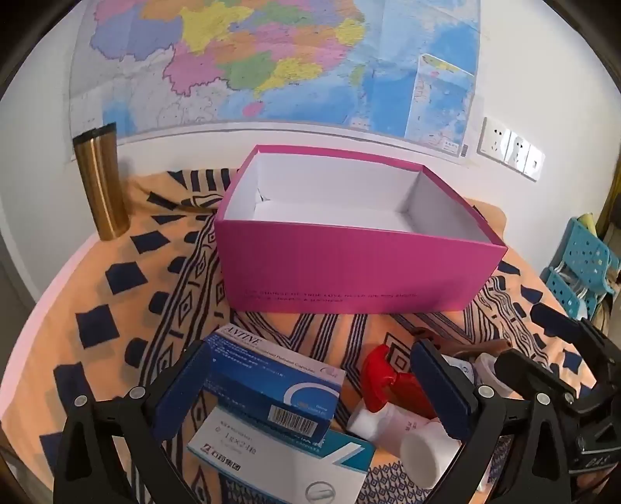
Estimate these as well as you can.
(1) Say the depth of the spot at pixel 293,279. [centimetres]
Solution: 20.6
(2) How far is the spot at pixel 281,286 from me, looking through this camera? [centimetres]
Solution: 21.2
(3) distance from the spot at pixel 314,214 to the spot at pixel 257,338? [centimetres]
Solution: 25.6
(4) Guess how far the spot at pixel 259,143 is from the lens. [centimetres]
Solution: 37.2
